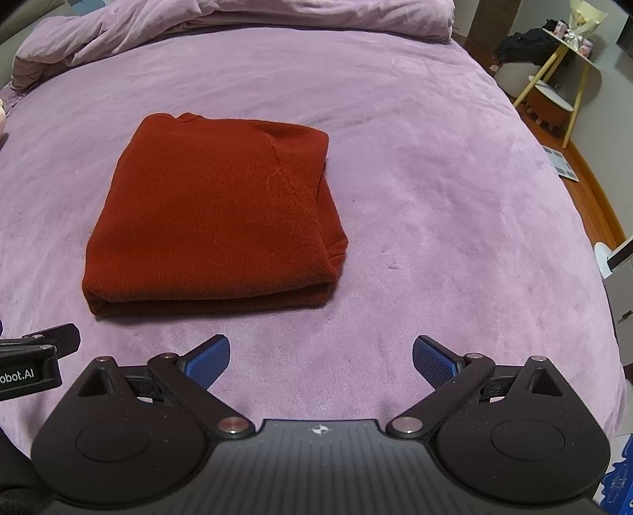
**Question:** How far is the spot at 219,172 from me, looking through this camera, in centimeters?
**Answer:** 27

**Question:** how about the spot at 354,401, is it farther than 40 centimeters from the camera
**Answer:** No.

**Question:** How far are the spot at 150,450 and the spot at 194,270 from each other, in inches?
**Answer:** 8

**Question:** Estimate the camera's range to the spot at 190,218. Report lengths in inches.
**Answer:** 10

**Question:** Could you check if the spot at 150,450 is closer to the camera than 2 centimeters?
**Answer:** No.

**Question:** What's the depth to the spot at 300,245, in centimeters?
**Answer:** 26

